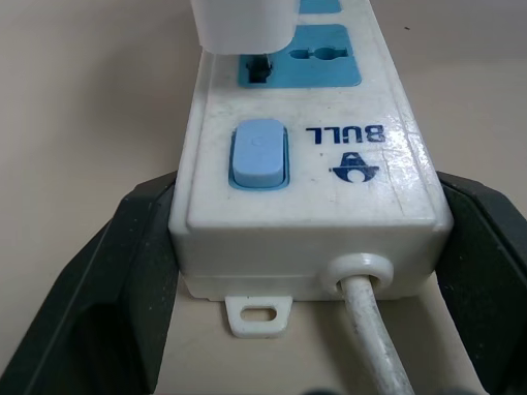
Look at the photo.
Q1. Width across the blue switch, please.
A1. 0.5 inches

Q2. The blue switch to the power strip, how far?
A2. 0.5 inches

